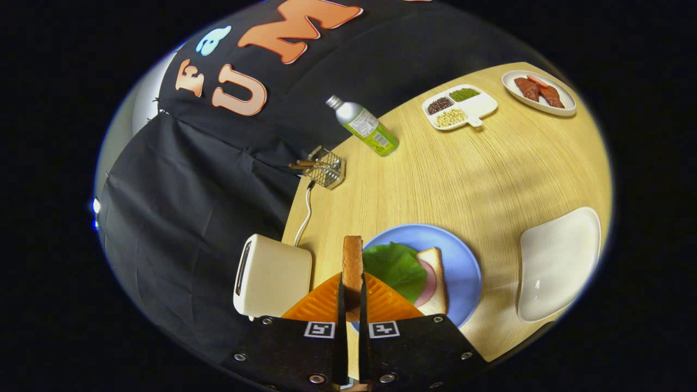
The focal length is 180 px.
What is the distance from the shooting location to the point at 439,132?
0.314m

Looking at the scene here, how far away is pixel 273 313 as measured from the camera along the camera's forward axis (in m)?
0.271

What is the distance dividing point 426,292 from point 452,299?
0.121 ft

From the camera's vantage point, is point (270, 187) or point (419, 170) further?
point (270, 187)

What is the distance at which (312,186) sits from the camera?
25.84 inches

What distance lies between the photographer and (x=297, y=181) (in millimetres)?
1077

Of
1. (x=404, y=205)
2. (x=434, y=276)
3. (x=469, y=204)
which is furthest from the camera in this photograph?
(x=404, y=205)

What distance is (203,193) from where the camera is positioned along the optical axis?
725 millimetres

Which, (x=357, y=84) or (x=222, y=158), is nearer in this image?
(x=357, y=84)

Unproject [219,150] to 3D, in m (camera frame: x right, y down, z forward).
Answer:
(-0.806, -0.362, 0.804)

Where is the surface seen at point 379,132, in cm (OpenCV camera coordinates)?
(5.4, -17.4, 35.2)

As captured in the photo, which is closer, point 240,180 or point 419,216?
point 419,216

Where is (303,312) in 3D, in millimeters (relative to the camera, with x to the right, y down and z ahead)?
(-29, 71, 81)

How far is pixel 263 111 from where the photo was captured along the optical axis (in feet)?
2.141

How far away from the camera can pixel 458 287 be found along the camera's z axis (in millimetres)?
161

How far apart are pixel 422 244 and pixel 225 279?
95.3 centimetres

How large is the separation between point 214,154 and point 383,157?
99.5cm

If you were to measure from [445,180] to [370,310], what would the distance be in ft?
0.830

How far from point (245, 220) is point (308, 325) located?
1002mm

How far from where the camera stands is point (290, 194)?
1.079m

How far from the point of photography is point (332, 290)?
0.112 meters

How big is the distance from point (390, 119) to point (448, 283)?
20.18 inches

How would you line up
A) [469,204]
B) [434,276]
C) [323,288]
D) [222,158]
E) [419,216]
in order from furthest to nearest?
[222,158] > [419,216] > [469,204] > [434,276] > [323,288]
